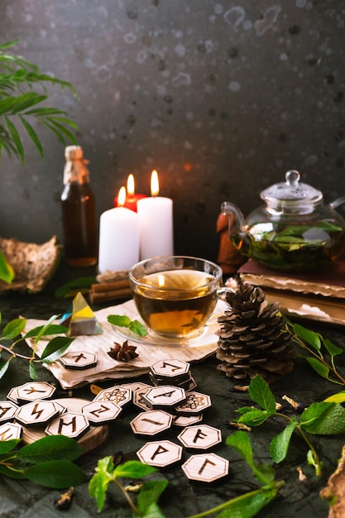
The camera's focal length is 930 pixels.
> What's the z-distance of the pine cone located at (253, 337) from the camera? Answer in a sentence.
Along the camera's viewing axis, the pine cone located at (253, 337) is 0.99 m out.
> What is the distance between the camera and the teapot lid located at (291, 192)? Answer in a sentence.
The image puts the teapot lid located at (291, 192) at a depth of 1.14 m.
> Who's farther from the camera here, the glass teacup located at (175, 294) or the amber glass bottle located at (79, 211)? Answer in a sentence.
In this photo, of the glass teacup located at (175, 294) and the amber glass bottle located at (79, 211), the more distant one is the amber glass bottle.
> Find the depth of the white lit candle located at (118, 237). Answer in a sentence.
Measured from the camera, the white lit candle located at (118, 237) is 1.26 m away.
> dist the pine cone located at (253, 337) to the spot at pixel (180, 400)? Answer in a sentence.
In the real scene, the pine cone located at (253, 337) and the spot at pixel (180, 400) are separated by 0.12 m, point to point.
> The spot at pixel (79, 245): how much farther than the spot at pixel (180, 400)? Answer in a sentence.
The extra depth of the spot at pixel (79, 245) over the spot at pixel (180, 400) is 0.44 m.
